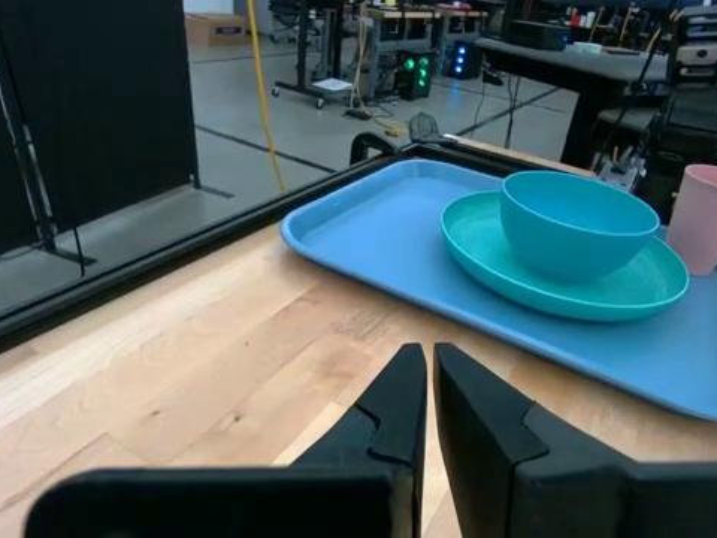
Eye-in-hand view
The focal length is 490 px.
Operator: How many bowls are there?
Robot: One bowl
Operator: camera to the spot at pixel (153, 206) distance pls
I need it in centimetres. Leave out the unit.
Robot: 235
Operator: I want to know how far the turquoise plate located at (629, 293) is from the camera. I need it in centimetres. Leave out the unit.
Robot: 46
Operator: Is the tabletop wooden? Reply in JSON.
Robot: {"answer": "yes"}
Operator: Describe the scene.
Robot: A blue tray on a wooden table holds a turquoise bowl resting on a turquoise-green plate, with a pink cup at the right edge. Black gripper fingers are in the foreground. Behind the table is a workspace with a grey floor, a black partition, desks and electronic equipment.
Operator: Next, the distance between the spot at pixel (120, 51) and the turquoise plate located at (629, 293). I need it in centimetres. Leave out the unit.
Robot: 224
